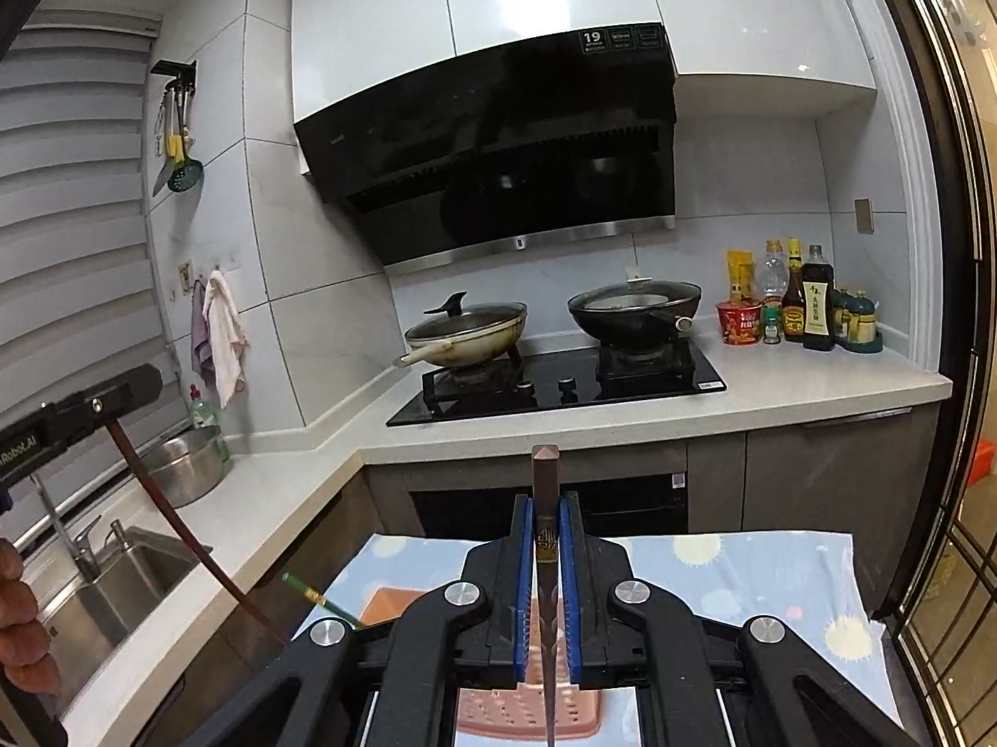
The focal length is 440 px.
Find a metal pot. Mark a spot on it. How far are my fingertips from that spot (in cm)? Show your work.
Where the fingertips would meet: at (551, 522), depth ≈ 12.9 cm
Metal pot: at (473, 333), depth ≈ 97.5 cm
Forward = object depth - fingertip depth = 97.5 - 12.9 = 84.6 cm
Right of the fingertips ≈ -17.1 cm
Down from the fingertips ≈ -19.2 cm
Total distance = √(forward² + right² + down²) = √(84.6² + (-17.1)² + (-19.2)²) = 88.4 cm
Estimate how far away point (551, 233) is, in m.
1.17
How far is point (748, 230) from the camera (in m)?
1.13
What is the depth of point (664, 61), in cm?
67.4
